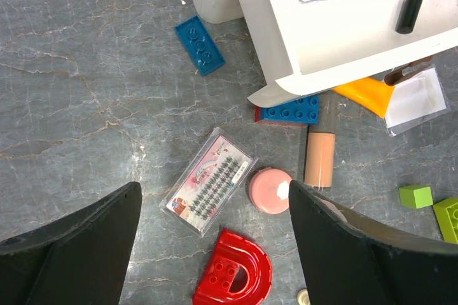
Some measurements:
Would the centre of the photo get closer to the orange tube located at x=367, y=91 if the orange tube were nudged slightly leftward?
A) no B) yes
B
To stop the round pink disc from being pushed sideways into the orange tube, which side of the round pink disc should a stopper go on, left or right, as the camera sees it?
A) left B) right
B
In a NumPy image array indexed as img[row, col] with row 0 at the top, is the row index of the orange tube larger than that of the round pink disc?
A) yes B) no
B
